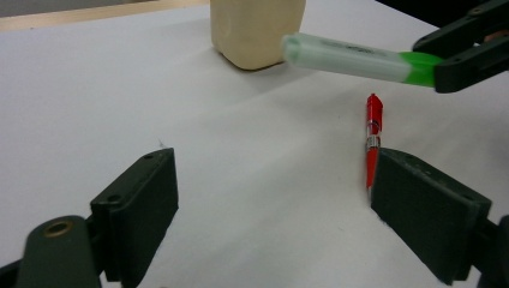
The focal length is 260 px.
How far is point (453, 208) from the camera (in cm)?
6.6
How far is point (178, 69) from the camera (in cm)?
28.9
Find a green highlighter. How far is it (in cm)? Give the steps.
Pixel: (313, 52)
Endpoints: (358, 75), (363, 45)
Span in the image = sqrt((363 - 358)**2 + (75 - 45)**2) = 30 px
Physical span ~ 1.9 cm
Distance from the camera = focal length * physical span / span in the image = 260 * 1.9 / 30 = 16.5 cm
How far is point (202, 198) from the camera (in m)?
0.183
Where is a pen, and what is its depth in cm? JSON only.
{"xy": [373, 105], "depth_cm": 27.0}
